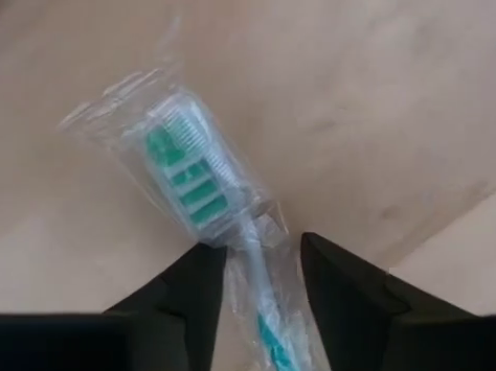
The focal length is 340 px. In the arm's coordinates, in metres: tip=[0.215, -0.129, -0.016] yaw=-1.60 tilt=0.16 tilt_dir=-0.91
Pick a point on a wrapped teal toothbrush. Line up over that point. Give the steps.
Wrapped teal toothbrush: at (194, 171)
Spot straight below the gripper: (264, 250)
Gap right in the image ≈ -0.022 m
Gap up in the image ≈ 0.027 m
Image right, in the arm's axes = (cos(yaw), sin(yaw)) = (cos(-1.60), sin(-1.60)) = (-0.029, -1.000)
Image up, in the arm's axes = (-sin(yaw), cos(yaw)) = (1.000, -0.029)
Move = gap right * image right + gap up * image up = -0.022 * (-0.029, -1.000) + 0.027 * (1.000, -0.029) = (0.028, 0.021) m
Goal = tip + move = (0.215, -0.129) + (0.028, 0.021) = (0.243, -0.108) m
Length of the move = sqrt(0.028^2 + 0.021^2) = 0.035 m
Lined up already (within 0.02 m)? 0.035 >= 0.02, so no
